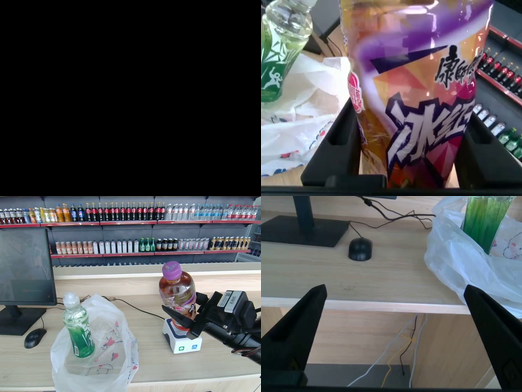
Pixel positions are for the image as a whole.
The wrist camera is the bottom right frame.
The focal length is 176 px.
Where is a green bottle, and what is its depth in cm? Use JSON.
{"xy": [486, 217], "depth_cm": 27.5}
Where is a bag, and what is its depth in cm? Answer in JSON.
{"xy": [504, 261], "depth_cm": 22.8}
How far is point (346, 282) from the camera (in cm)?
30.6
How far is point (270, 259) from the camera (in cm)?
34.8
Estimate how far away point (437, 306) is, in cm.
27.1
